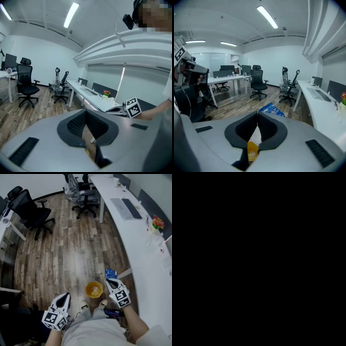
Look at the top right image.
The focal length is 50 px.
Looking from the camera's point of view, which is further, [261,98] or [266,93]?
[266,93]

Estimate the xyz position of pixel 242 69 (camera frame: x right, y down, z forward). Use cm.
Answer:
(-75.3, -73.4, 210.6)

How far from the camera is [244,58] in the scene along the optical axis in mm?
4229

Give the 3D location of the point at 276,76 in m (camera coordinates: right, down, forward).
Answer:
(1.011, -0.561, 3.013)

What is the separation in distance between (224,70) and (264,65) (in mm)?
2438

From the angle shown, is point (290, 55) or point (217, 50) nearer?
point (290, 55)

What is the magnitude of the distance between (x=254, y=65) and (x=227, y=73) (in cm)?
109.1

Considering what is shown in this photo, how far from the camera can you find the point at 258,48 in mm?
3278

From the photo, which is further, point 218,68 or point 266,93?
point 218,68

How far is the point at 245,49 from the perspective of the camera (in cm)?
399.0

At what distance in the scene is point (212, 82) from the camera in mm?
975

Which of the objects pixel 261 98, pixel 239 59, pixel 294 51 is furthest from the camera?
pixel 239 59

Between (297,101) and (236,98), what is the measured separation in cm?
193.3

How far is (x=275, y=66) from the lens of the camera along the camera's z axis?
9.649 ft

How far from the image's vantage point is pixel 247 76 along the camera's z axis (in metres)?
1.93

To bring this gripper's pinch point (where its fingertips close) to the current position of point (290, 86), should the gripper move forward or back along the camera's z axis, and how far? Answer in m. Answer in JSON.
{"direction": "forward", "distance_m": 1.205}

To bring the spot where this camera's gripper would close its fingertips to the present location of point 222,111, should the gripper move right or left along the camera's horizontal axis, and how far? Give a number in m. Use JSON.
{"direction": "left", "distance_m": 0.980}

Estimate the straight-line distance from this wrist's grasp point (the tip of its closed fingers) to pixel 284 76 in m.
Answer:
1.64

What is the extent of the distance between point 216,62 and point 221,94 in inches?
108.19

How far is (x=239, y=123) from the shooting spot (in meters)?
0.06

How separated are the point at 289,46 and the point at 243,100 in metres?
3.47

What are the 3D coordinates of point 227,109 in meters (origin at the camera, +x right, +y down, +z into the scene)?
(-0.874, 0.640, 1.171)

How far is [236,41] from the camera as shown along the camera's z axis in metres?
3.30

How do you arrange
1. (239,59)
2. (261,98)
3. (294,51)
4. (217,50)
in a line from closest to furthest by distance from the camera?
(261,98) < (294,51) < (217,50) < (239,59)

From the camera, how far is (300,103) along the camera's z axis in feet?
5.07

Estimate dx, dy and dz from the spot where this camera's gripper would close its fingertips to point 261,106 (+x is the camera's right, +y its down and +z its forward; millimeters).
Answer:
(70, 554, 1310)

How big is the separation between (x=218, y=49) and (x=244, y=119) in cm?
480.7
